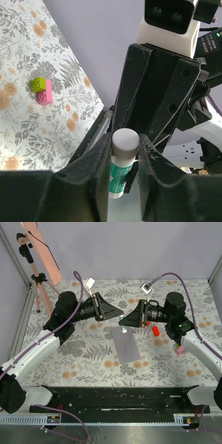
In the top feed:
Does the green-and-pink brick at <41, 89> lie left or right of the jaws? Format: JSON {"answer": "left"}
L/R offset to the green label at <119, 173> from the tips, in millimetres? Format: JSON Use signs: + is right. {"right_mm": -4}
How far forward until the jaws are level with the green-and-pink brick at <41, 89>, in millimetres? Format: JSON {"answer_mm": 292}
